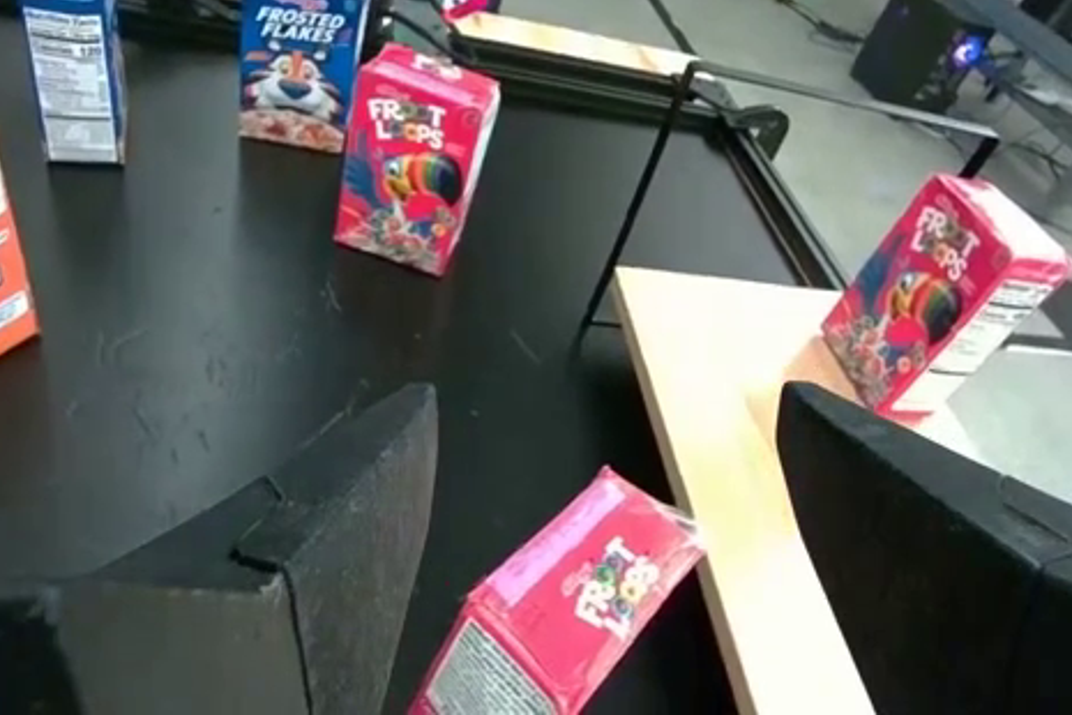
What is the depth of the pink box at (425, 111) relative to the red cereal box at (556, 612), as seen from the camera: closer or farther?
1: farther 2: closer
1
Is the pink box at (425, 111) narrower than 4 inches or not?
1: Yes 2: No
1
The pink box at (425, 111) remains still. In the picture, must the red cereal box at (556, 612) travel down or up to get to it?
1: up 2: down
1
